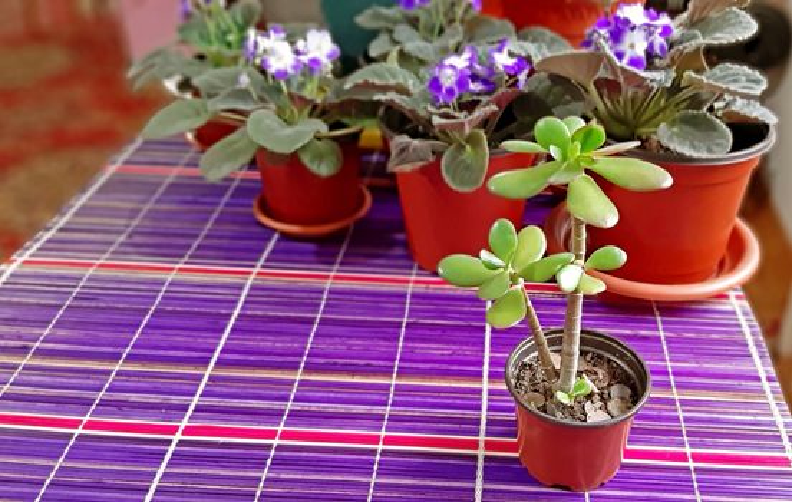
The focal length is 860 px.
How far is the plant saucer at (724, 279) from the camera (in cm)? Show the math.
Edges: (547, 248), (760, 264)
True size ≈ 24.4 cm
Apparent size = √((760 - 547)² + (264 - 248)²) = 214 px
Distance = focal length × true size / apparent size = 860 × 24.4 / 214 = 98.1 cm
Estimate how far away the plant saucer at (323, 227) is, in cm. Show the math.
Edges: (254, 217), (372, 204)
True size ≈ 15.6 cm
Apparent size = √((372 - 254)² + (217 - 204)²) = 119 px
Distance = focal length × true size / apparent size = 860 × 15.6 / 119 = 112.7 cm
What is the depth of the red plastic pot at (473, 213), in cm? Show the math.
Edges: (399, 202), (525, 202)
True size ≈ 14.9 cm
Apparent size = 525 - 399 = 126 px
Distance = focal length × true size / apparent size = 860 × 14.9 / 126 = 101.7 cm
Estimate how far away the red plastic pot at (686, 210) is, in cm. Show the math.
Edges: (589, 249), (773, 128)
True size ≈ 24.3 cm
Apparent size = √((773 - 589)² + (249 - 128)²) = 220 px
Distance = focal length × true size / apparent size = 860 × 24.3 / 220 = 95.0 cm
